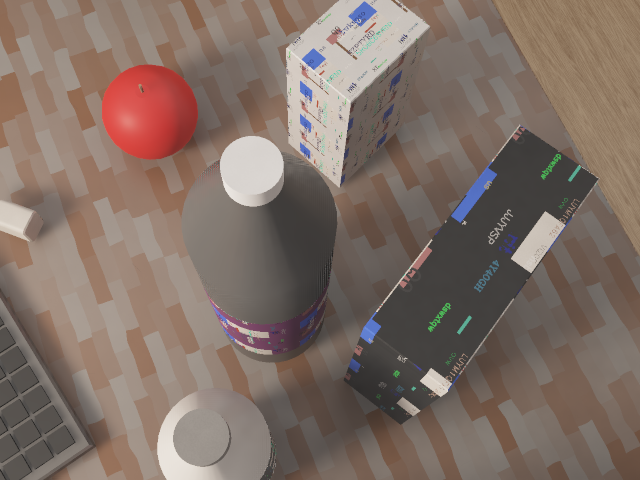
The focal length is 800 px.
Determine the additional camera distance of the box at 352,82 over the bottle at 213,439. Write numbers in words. One hundred thirty-three millimetres
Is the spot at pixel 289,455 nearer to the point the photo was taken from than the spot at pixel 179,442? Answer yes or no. No
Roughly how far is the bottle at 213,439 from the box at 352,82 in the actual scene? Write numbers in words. Two hundred sixty-six millimetres
